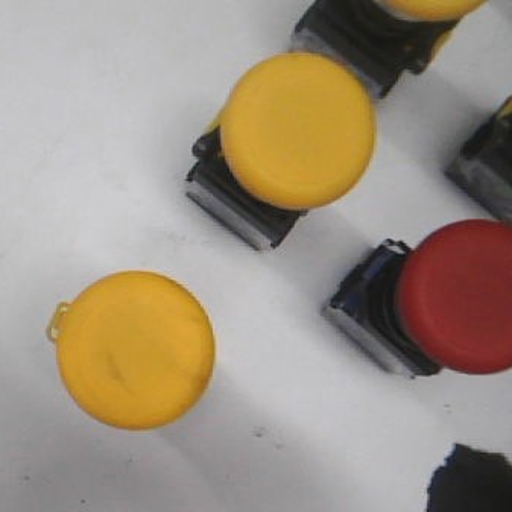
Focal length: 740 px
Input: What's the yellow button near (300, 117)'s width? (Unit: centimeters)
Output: Around 3.7 cm
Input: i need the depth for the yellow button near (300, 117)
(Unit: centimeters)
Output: Around 18.0 cm
